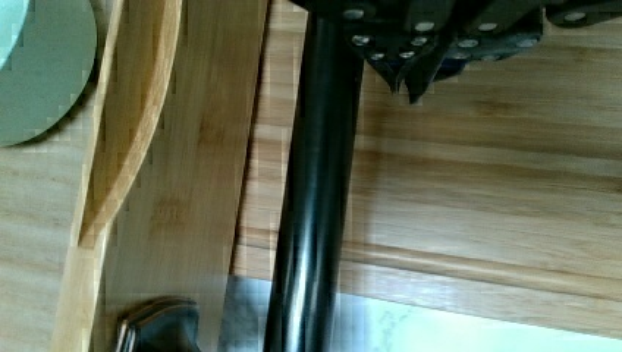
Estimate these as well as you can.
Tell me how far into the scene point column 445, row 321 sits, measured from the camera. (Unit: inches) The camera is 8 inches from point column 445, row 321.
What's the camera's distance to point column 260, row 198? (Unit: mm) About 213 millimetres from the camera.
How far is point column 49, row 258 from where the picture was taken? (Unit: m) I'd say 0.23 metres.
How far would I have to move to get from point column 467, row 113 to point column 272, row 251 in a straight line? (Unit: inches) Somewhere around 4 inches.
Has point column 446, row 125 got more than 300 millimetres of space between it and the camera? no
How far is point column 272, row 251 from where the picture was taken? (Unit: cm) Roughly 21 centimetres from the viewpoint.
